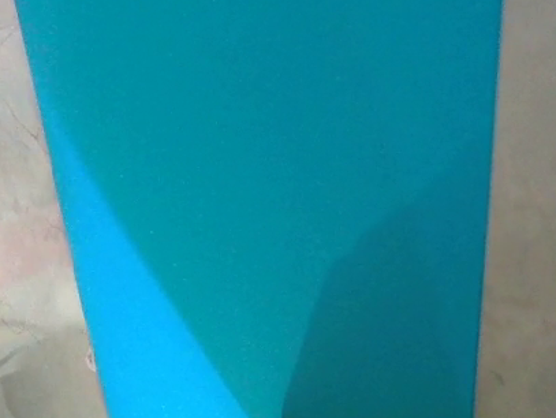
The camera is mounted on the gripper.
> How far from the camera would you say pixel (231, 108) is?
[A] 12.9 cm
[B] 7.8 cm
[B] 7.8 cm
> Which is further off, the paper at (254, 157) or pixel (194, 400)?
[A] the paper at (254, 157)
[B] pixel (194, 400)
[B] pixel (194, 400)
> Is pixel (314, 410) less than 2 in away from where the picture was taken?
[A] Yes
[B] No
[B] No
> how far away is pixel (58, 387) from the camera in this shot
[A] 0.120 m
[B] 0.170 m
[B] 0.170 m
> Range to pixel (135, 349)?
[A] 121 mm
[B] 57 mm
[A] 121 mm
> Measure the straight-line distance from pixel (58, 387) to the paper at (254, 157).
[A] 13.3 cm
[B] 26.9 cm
[A] 13.3 cm
